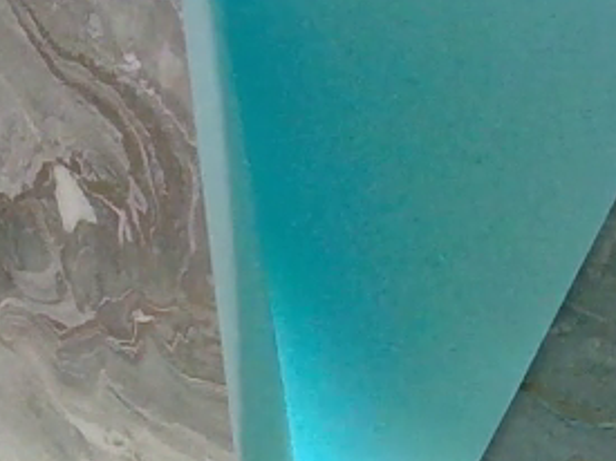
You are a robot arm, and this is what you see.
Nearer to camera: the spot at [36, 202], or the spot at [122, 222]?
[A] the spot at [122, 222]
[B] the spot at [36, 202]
[A] the spot at [122, 222]
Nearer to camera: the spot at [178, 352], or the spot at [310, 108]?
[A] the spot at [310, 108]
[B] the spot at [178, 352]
[A] the spot at [310, 108]
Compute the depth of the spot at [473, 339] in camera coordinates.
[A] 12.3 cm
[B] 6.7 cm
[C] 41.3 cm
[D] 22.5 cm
[A] 12.3 cm
